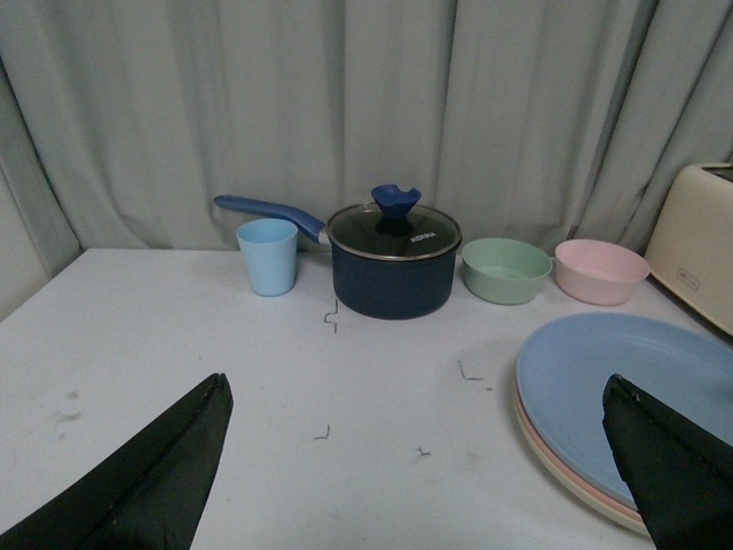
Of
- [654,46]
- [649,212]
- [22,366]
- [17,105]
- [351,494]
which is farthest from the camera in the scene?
[649,212]

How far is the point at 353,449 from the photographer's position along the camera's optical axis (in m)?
0.395

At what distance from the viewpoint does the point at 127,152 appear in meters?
0.604

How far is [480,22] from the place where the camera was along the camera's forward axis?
0.501 m

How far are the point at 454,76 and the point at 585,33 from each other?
15.6 centimetres

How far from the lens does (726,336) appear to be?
1.773 ft

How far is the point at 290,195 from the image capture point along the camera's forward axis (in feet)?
2.078

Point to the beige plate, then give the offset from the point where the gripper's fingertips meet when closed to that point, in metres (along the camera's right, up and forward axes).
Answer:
(573, 474), offset (0.147, -0.124, 0.239)

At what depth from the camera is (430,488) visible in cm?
36.2

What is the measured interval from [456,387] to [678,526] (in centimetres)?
38.9

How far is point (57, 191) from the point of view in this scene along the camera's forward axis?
634 millimetres

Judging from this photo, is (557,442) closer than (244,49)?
Yes

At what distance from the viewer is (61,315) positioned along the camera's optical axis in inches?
22.20

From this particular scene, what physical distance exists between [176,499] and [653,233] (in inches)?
28.74

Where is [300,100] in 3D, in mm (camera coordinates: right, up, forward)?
(-80, 223, 561)

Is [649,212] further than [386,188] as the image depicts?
Yes

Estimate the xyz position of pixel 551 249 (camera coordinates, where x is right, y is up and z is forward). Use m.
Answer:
(0.280, 0.049, 0.688)

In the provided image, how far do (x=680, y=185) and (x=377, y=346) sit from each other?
0.457 meters
